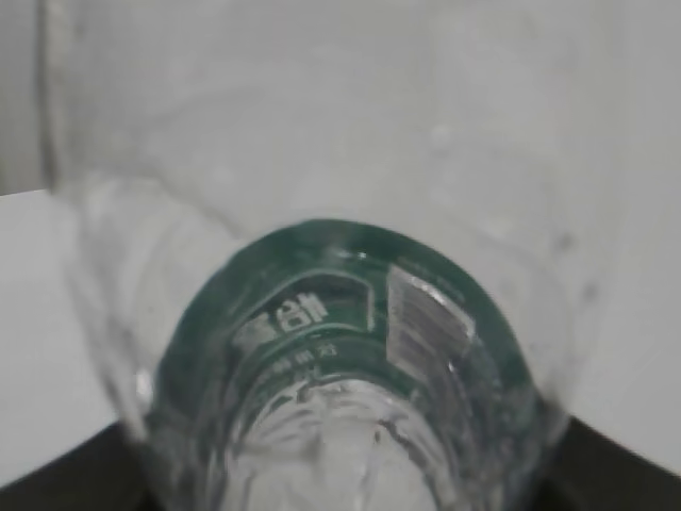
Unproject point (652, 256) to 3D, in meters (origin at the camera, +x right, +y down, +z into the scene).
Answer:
(0.235, 0.016, 0.401)

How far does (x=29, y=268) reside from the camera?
1.745ft

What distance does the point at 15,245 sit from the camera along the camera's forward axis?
21.03 inches

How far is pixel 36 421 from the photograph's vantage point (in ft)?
1.335

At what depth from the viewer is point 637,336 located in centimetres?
42.1

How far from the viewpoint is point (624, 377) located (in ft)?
1.434

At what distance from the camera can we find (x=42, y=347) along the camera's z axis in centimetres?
46.8

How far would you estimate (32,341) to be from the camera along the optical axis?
0.472m

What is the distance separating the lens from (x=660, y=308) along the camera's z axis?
40.3 centimetres

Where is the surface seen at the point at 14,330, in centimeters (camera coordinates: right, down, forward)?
(-30.1, 8.7, 48.1)

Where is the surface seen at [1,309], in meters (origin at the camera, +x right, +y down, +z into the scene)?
(-0.325, 0.070, 0.500)

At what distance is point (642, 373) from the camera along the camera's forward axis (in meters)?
0.426
